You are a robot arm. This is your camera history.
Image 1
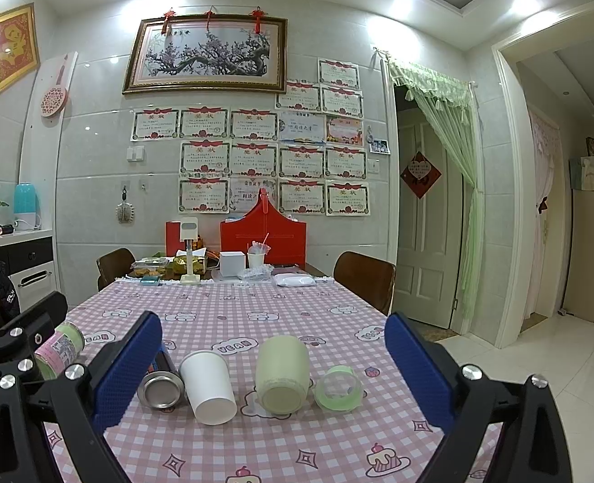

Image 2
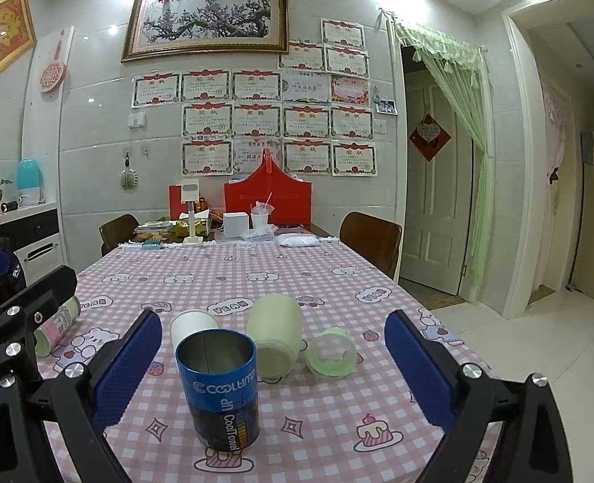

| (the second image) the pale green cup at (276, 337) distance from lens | 12.3 inches |
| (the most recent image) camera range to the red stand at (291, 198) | 51.1 inches |
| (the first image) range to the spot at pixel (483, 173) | 72.6 inches |
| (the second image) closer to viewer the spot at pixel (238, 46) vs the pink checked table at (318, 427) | the pink checked table at (318, 427) |
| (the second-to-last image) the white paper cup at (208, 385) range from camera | 11.6 inches |
